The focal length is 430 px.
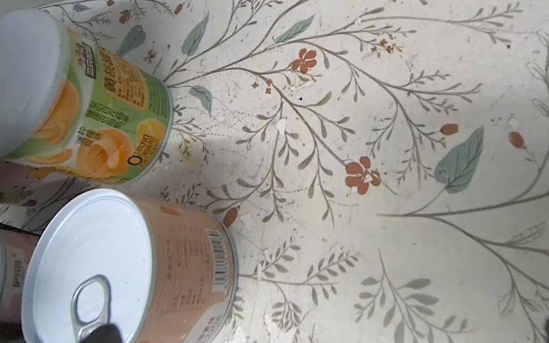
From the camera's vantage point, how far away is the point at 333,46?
24.5 cm

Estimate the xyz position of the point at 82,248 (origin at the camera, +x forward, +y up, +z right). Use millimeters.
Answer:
(220, -31, -85)

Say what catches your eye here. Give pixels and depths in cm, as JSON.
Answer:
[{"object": "orange can", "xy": [131, 274], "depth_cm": 20.2}]

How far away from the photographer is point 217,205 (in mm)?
264

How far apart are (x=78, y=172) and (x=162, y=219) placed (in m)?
0.09

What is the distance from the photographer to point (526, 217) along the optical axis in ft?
0.59

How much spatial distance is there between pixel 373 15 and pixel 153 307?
175 millimetres

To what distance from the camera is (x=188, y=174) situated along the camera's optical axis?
0.28 metres

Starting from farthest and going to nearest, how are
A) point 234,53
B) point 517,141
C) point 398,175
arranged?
1. point 234,53
2. point 398,175
3. point 517,141

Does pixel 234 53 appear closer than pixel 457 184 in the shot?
No

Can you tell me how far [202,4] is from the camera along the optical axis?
11.98 inches

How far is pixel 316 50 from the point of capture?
9.86 inches

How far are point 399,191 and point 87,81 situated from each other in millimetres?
169

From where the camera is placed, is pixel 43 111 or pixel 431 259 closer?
pixel 431 259

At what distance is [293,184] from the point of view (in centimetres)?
24.1

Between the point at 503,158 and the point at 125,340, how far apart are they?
17.6cm

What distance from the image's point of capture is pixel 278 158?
24.9 centimetres

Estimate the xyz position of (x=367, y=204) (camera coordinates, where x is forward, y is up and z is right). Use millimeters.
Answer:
(218, -15, 47)
